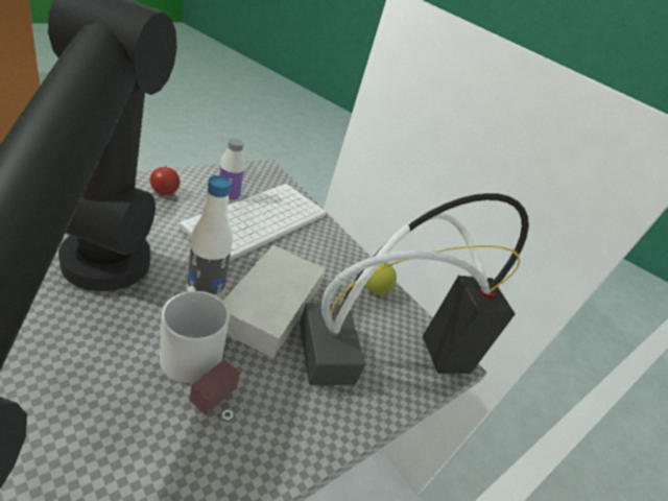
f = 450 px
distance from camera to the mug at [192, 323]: 66 cm
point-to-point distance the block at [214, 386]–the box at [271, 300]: 17 cm
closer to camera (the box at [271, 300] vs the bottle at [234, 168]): the box
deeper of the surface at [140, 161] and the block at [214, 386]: the surface at [140, 161]
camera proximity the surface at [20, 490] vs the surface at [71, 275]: the surface at [20, 490]
